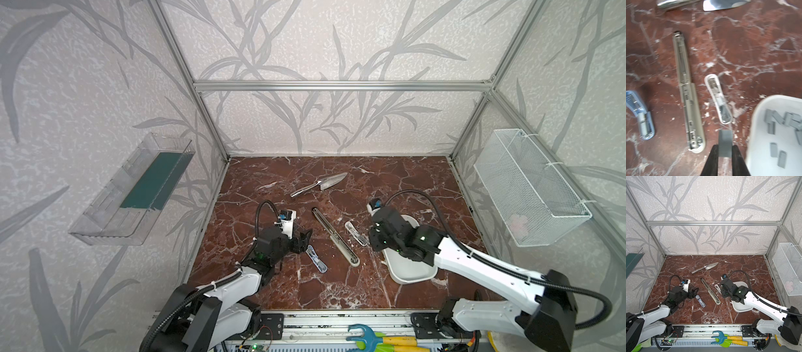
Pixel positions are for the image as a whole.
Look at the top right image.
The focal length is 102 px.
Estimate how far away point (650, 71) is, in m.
0.279
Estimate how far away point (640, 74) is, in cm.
27.8
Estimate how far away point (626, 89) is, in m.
0.270
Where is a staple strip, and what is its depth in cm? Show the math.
Position in the image: (724, 140)
Opposite edges: (724, 157), (726, 129)
Size in pixels = √((726 - 724)² + (157 - 129)²) = 28 px
True size ≈ 2.5 cm
Depth = focal length × true size / size in pixels = 102 × 2.5 / 28 = 9.1 cm
